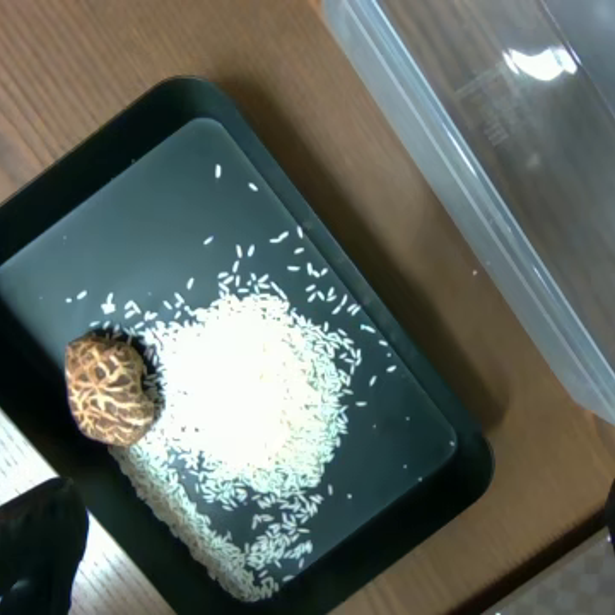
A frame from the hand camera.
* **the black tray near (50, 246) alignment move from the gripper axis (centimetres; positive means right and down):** -17, 3
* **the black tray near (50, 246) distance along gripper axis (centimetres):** 22
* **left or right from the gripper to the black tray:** left
